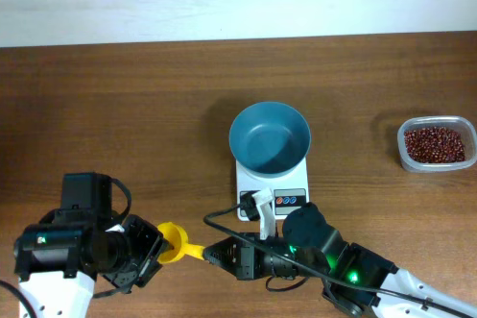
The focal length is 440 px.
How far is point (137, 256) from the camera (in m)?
0.618
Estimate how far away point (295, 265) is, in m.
0.615
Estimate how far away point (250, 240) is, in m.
0.606
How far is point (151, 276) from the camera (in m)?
0.664
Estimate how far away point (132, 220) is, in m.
0.649
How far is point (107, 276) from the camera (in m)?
0.644
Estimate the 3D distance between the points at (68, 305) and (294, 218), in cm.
27.2
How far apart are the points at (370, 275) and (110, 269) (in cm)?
34.0
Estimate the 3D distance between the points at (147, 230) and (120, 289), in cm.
9.3
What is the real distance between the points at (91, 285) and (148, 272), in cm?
16.2
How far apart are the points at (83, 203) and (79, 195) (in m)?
0.011
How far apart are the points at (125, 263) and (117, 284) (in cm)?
6.0
